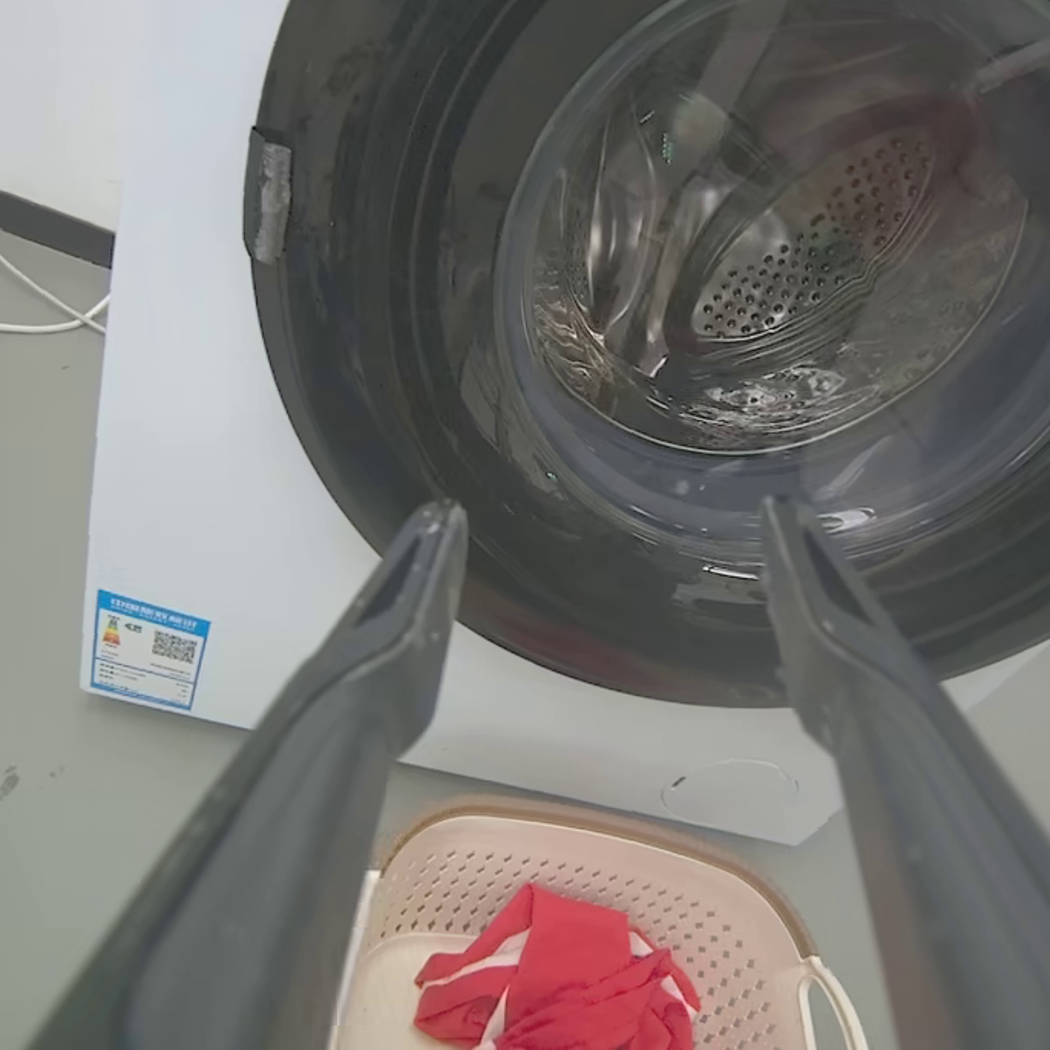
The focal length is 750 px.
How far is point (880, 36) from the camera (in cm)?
31.9
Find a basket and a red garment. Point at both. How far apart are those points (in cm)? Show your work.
Basket: at (485, 848), depth: about 48.8 cm
Red garment: at (560, 983), depth: about 47.5 cm
Difference in the image plane: about 9.6 cm
Depth difference = 48.8 - 47.5 = 1.3 cm
Total distance = sqrt(difference in the image plane^2 + depth difference^2) = sqrt(9.6^2 + 1.3^2) = 9.7 cm
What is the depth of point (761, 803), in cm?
65.5
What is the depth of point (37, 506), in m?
0.669
